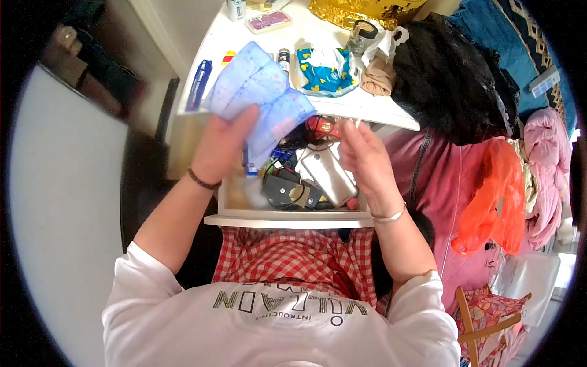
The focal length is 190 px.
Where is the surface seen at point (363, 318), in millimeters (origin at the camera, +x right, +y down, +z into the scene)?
(92, 186, 204)

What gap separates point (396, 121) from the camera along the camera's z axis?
310mm

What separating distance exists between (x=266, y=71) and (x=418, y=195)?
426 mm

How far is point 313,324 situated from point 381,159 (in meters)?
0.24

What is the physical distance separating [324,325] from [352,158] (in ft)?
0.79

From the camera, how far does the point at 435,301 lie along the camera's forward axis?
186mm

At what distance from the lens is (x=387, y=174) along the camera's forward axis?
244 millimetres

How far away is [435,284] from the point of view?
0.738ft

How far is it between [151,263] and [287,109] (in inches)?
11.32

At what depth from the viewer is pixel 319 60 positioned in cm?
25.4

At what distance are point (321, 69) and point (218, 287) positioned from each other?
1.215ft

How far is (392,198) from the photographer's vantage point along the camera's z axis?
0.25m

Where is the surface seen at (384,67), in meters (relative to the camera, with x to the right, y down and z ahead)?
(0.173, -0.234, 0.295)

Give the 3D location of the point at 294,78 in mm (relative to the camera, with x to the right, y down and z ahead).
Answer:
(-5, -174, 275)

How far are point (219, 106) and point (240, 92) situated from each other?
0.101 ft

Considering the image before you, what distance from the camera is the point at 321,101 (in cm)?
28.8

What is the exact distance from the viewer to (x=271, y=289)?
244 millimetres

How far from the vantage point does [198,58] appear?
0.864ft
